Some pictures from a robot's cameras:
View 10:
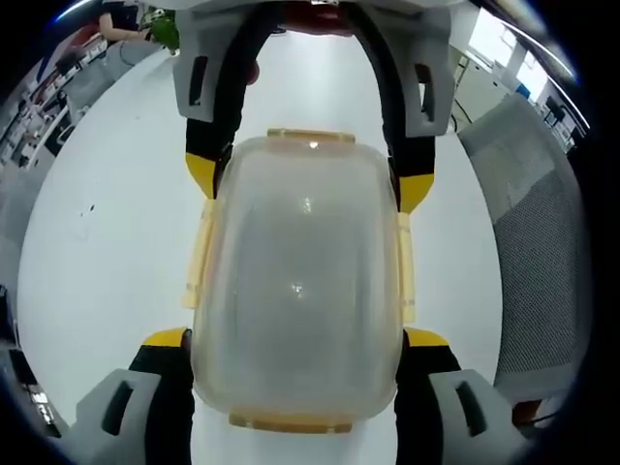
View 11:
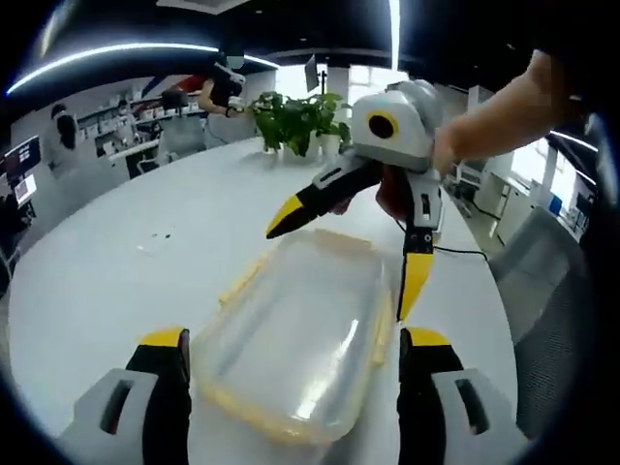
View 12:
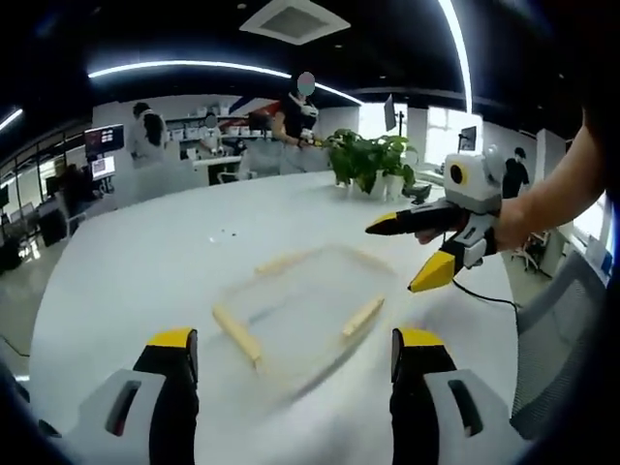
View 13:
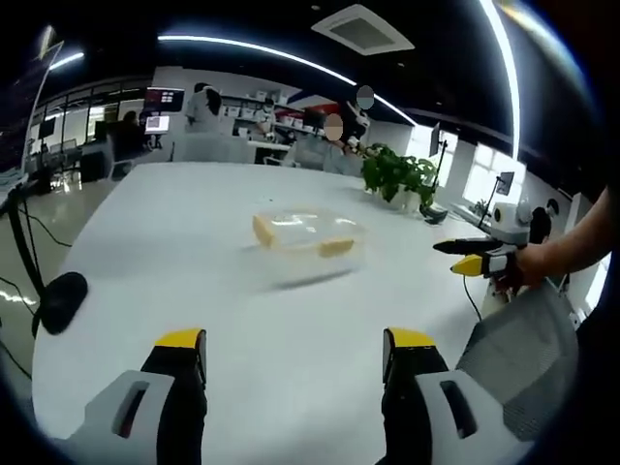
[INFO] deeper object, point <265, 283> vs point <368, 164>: point <368, 164>
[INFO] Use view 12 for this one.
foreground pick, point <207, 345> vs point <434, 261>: point <434, 261>
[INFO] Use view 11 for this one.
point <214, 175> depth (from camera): 584 mm
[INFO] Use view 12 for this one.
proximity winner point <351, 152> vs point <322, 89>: point <351, 152>
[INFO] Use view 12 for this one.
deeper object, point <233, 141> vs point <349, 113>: point <349, 113>
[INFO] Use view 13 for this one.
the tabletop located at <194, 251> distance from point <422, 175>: 887 mm
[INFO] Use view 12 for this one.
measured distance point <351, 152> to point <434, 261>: 618 mm
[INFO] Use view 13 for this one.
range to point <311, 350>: 196 mm
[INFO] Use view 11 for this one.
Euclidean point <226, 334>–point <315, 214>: 152 mm
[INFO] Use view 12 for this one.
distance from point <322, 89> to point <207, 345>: 6116 mm
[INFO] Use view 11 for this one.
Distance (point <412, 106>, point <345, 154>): 100 mm
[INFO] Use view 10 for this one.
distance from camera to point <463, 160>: 226 mm
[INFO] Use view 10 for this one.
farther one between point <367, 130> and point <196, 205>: point <367, 130>
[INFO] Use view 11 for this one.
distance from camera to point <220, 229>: 336 mm
